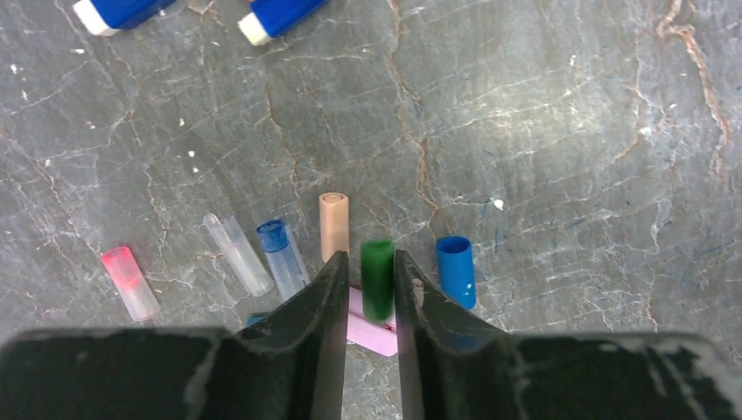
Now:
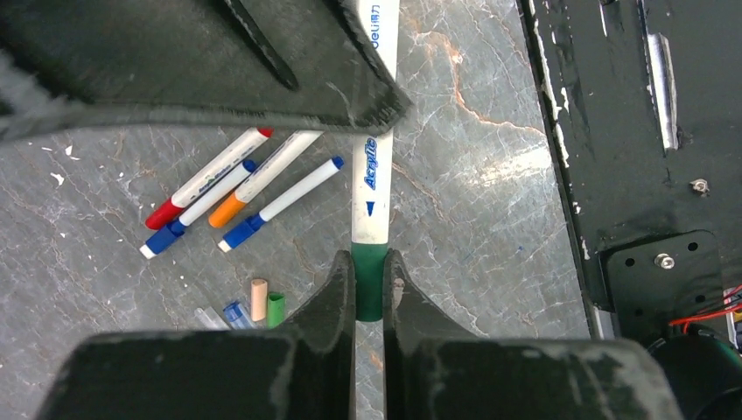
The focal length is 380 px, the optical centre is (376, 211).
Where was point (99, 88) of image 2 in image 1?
moved
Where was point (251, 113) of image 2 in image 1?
moved
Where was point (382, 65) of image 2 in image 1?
moved
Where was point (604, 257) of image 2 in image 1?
moved
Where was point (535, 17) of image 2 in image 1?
out of view
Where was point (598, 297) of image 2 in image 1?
out of view
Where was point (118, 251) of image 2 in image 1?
[73, 73]
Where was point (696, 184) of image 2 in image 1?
out of view
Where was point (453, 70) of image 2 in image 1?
out of view
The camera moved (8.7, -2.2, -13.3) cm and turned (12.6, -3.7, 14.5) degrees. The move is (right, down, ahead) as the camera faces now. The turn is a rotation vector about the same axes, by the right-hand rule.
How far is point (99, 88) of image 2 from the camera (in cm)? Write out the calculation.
Match in image 1: it moved, so can't triangulate
Estimated depth: about 7.2 cm
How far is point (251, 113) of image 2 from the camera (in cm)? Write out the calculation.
Match in image 1: it moved, so can't triangulate
Estimated depth: about 9.0 cm
